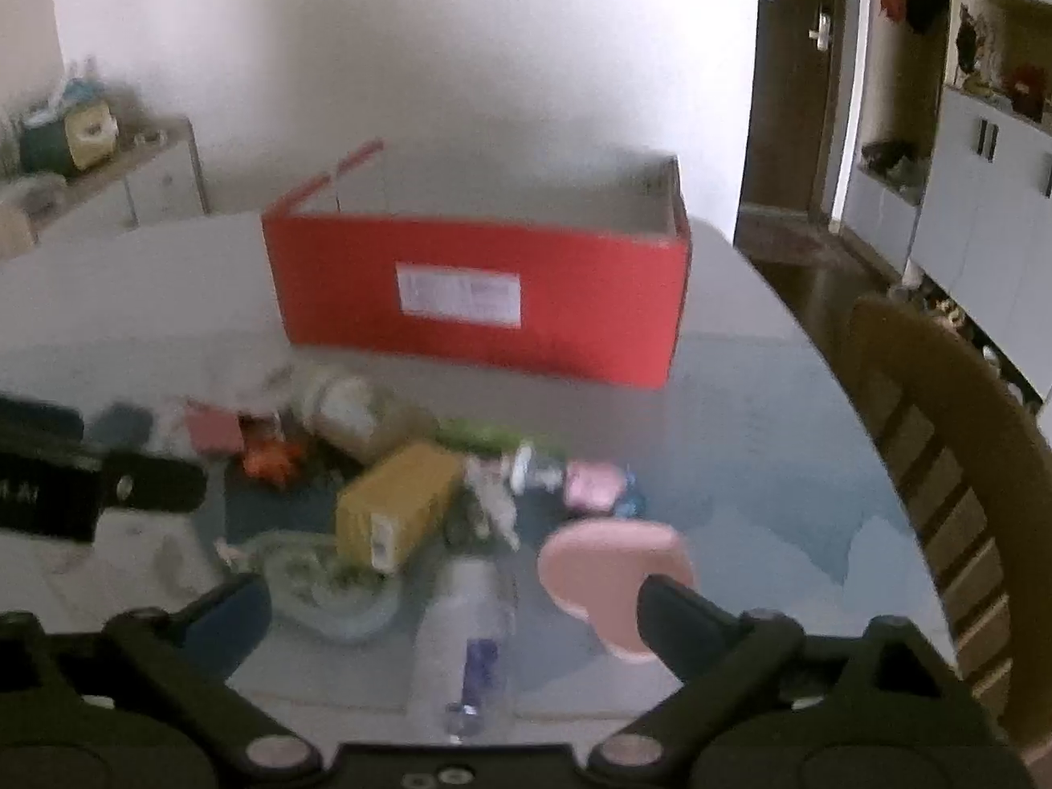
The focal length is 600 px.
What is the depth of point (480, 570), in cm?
22.6
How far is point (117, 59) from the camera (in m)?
1.016
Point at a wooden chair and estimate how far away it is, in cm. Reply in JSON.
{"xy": [968, 471], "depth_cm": 33.9}
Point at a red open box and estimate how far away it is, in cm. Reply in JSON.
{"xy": [479, 302], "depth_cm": 35.7}
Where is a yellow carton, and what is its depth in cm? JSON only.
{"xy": [398, 507], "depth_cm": 23.8}
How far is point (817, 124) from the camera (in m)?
2.213
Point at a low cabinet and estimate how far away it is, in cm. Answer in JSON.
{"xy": [78, 192], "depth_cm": 85.4}
